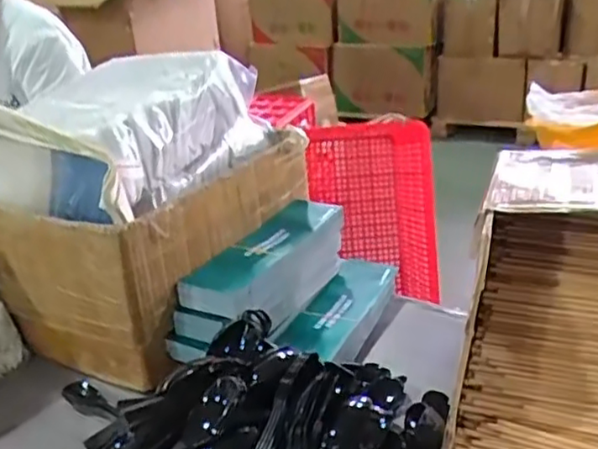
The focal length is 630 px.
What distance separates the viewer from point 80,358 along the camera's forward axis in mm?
796

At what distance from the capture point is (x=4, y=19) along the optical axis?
4.379 ft

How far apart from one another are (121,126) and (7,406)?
0.37m

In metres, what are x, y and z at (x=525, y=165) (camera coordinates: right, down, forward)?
(0.275, -0.072, 0.763)

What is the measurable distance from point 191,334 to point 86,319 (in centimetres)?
12.2

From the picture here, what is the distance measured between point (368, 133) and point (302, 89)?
36.75 inches

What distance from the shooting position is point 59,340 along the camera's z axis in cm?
79.4

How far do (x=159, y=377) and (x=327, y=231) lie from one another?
29.4 centimetres

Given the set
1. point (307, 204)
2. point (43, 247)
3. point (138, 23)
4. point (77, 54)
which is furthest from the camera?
point (138, 23)

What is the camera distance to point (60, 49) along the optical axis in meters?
1.29

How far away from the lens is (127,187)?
27.95 inches

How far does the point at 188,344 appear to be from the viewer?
0.75 metres

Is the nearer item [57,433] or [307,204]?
[57,433]

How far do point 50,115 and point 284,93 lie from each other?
5.418 feet

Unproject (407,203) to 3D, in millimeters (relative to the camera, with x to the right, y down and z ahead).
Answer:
(325, -62, 1886)

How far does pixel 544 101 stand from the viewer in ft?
3.36

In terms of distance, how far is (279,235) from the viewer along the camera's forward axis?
85.3 centimetres

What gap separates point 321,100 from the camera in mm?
2771

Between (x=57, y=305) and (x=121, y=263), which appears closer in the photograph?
(x=121, y=263)

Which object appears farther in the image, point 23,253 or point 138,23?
point 138,23

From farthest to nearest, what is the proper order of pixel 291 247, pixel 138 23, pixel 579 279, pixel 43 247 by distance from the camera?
1. pixel 138 23
2. pixel 291 247
3. pixel 43 247
4. pixel 579 279

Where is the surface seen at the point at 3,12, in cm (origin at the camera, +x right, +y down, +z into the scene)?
(-61.5, -44.2, 134.6)

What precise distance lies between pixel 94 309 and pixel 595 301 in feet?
1.77
